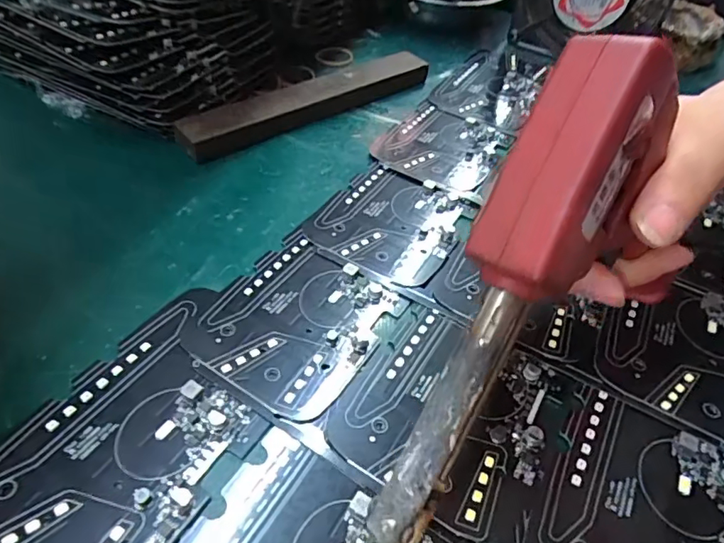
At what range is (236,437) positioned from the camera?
0.199 m

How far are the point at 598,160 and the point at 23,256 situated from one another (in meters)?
0.264

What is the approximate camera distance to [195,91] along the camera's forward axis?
332 millimetres

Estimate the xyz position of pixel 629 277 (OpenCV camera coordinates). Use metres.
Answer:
(0.107, 0.002, 0.209)

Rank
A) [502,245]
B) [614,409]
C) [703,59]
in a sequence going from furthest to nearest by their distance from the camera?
[703,59], [614,409], [502,245]

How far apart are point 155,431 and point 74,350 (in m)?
0.057

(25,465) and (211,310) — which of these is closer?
(25,465)

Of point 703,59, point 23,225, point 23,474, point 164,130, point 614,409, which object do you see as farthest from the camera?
point 703,59

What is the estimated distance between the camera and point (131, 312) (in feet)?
0.778

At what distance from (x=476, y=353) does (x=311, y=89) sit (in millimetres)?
272

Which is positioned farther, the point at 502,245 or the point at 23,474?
the point at 23,474

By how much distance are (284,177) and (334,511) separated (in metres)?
0.198

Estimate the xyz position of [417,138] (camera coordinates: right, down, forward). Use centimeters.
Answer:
(3.8, -9.3, 35.8)

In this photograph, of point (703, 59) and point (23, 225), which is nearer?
point (23, 225)

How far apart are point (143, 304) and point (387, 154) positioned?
0.181m

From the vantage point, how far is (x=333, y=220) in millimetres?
290

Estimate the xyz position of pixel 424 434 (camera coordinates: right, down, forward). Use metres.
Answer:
(0.018, 0.047, 0.152)

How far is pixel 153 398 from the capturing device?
206 millimetres

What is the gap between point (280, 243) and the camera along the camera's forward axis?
27.6cm

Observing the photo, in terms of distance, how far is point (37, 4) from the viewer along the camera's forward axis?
308 millimetres

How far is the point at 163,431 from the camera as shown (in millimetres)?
197

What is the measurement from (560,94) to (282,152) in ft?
0.696

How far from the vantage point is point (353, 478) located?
19.3 cm
